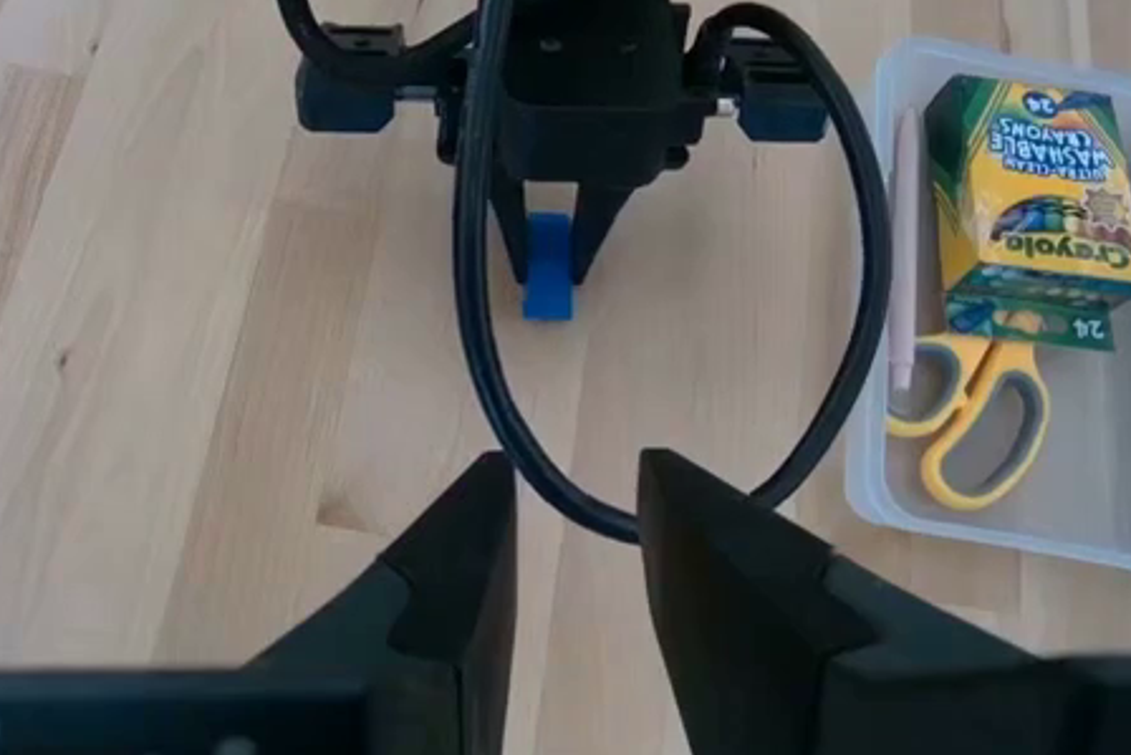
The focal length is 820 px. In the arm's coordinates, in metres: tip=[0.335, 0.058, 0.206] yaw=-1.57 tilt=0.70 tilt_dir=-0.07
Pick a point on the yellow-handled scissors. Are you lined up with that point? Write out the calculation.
Yellow-handled scissors: pixel (988, 364)
Where the gripper would land, going straight down: (496, 583)
Error right in the image ≈ 0.207 m
Error up in the image ≈ 0.090 m
Image right, in the arm's axes = (cos(yaw), sin(yaw)) = (cos(-1.57), sin(-1.57)) = (0.001, -1.000)
Image up, in the arm's axes = (-sin(yaw), cos(yaw)) = (1.000, 0.001)
Move = error right · image right + error up · image up = 0.207 · (0.001, -1.000) + 0.090 · (1.000, 0.001) = (0.090, -0.207) m
Target = tip + move = (0.335, 0.058) + (0.090, -0.207) = (0.425, -0.149) m
Distance to move = √(0.090² + (-0.207)²) = 0.226 m
Lined up (within 0.02 m)? 0.226 ≥ 0.02, so no
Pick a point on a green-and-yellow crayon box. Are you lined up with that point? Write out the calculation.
Green-and-yellow crayon box: pixel (1043, 248)
Where the gripper would land, going straight down: (496, 583)
Error right in the image ≈ 0.219 m
Error up in the image ≈ 0.131 m
Image right, in the arm's axes = (cos(yaw), sin(yaw)) = (cos(-1.57), sin(-1.57)) = (0.001, -1.000)
Image up, in the arm's axes = (-sin(yaw), cos(yaw)) = (1.000, 0.001)
Move = error right · image right + error up · image up = 0.219 · (0.001, -1.000) + 0.131 · (1.000, 0.001) = (0.131, -0.219) m
Target = tip + move = (0.335, 0.058) + (0.131, -0.219) = (0.466, -0.161) m
Distance to move = √(0.131² + (-0.219)²) = 0.255 m
Lined up (within 0.02 m)? 0.255 ≥ 0.02, so no
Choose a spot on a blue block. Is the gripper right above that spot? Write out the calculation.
Blue block: pixel (549, 286)
Where the gripper would land, going straight down: (496, 583)
Error right in the image ≈ 0.020 m
Error up in the image ≈ 0.120 m
Image right, in the arm's axes = (cos(yaw), sin(yaw)) = (cos(-1.57), sin(-1.57)) = (0.001, -1.000)
Image up, in the arm's axes = (-sin(yaw), cos(yaw)) = (1.000, 0.001)
Move = error right · image right + error up · image up = 0.020 · (0.001, -1.000) + 0.120 · (1.000, 0.001) = (0.120, -0.020) m
Target = tip + move = (0.335, 0.058) + (0.120, -0.020) = (0.455, 0.038) m
Distance to move = √(0.120² + (-0.020)²) = 0.122 m
Lined up (within 0.02 m)? 0.122 ≥ 0.02, so no
